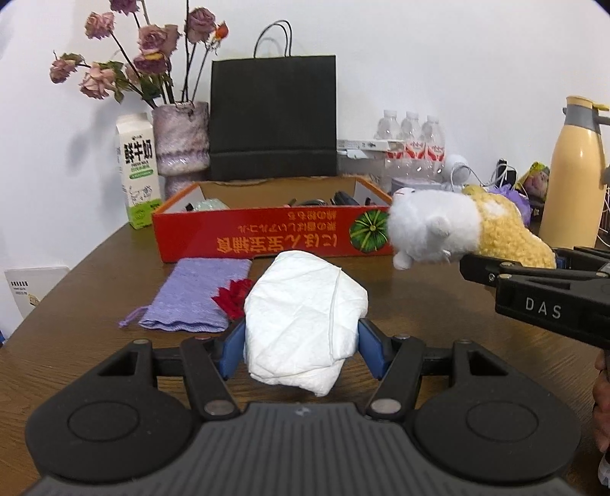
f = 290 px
Q1. What's the distance to the brown table seen at (77, 343) from the camera position, in millimeters? A rough figure will do. Reply in plain English.
A1. The distance between the camera and the brown table seen at (77, 343) comes out to 207 mm.

Q2. Depth reading at the milk carton seen at (138, 171), in millimeters? A rough figure will do. Reply in plain English.
A2. The milk carton seen at (138, 171) appears at a camera distance of 476 mm.

Q3. In terms of depth, which comes first from the camera: the open red cardboard box seen at (266, 236) or the black paper bag seen at (272, 118)? Reply in plain English.
A3. Of the open red cardboard box seen at (266, 236) and the black paper bag seen at (272, 118), nearest the camera position is the open red cardboard box.

